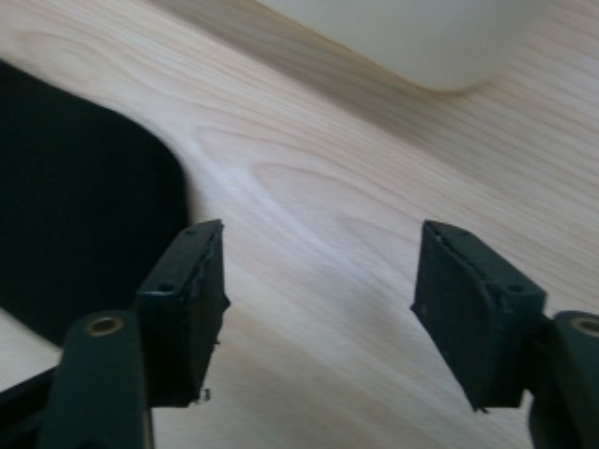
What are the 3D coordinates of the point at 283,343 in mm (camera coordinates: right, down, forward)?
(-5, 40, 137)

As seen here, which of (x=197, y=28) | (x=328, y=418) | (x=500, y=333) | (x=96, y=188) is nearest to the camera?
(x=500, y=333)

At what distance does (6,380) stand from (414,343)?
13.9 centimetres

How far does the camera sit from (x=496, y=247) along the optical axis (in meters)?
0.14

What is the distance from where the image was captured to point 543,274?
5.52 inches

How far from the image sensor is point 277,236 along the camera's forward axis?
0.484ft

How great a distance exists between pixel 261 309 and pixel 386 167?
0.07 meters

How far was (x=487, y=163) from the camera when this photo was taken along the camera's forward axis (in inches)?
5.98

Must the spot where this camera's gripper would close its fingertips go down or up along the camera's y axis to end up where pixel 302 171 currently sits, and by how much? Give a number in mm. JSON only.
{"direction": "up", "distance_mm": 27}

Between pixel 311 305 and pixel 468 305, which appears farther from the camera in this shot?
pixel 311 305

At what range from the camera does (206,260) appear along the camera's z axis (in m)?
0.08

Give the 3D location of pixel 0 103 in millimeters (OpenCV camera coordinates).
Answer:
(-124, -50, 163)

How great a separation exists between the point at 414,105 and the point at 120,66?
124 mm

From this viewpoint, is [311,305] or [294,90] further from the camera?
[294,90]

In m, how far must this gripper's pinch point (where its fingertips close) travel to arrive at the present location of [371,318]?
0.04

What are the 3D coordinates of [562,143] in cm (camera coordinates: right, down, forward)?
(9.8, -3.0, 15.3)

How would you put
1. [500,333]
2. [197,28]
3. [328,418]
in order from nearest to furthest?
[500,333], [328,418], [197,28]

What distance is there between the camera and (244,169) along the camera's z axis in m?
0.15

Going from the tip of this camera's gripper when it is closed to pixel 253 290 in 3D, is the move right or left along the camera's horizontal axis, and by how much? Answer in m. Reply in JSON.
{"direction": "left", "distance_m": 0.022}

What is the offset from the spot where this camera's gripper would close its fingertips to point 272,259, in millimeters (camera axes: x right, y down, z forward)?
(-15, 6, 33)

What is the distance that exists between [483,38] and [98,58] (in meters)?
0.16

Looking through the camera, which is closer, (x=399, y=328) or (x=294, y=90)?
(x=399, y=328)

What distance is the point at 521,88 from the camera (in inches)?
6.30

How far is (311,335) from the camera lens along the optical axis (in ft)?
0.45

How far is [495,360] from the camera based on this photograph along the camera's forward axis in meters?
0.07

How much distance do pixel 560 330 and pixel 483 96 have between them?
0.12 m

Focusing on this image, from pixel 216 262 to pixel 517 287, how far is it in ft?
0.20
